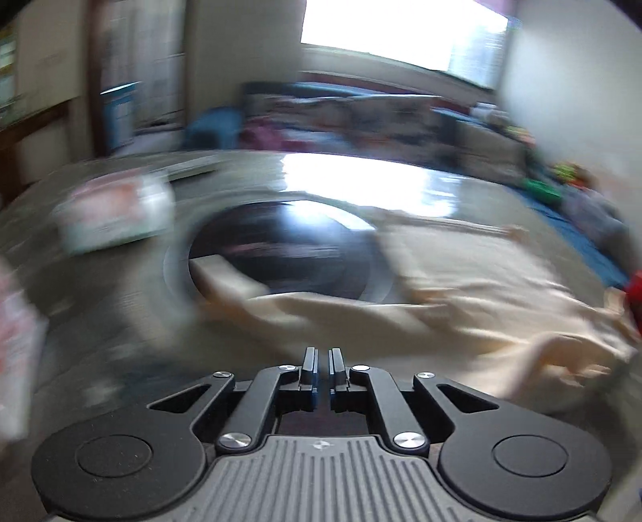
Which is farther from the spot the photo was taken from, the pink-and-white packet near (114, 213) or the surface at (498, 287)?
Answer:
The surface at (498, 287) is the farther one.
Looking at this photo, is the surface at (521, 298) farther from the camera than the surface at (504, 447)?
Answer:
Yes
What depth would a depth sensor at the camera report for the surface at (406, 123)?
Answer:
Somewhere near 66.1 inches.
Quick one: the surface at (240, 196) nearer the lens than the surface at (444, 258)?
Answer:
No
Camera-to-surface at (274, 80) range?
Answer:
Estimated at 62.5 inches.
Give me the direct distance from the pink-and-white packet near (114, 213) to the surface at (444, 258).
Answer:
They're about 16.1 inches apart.
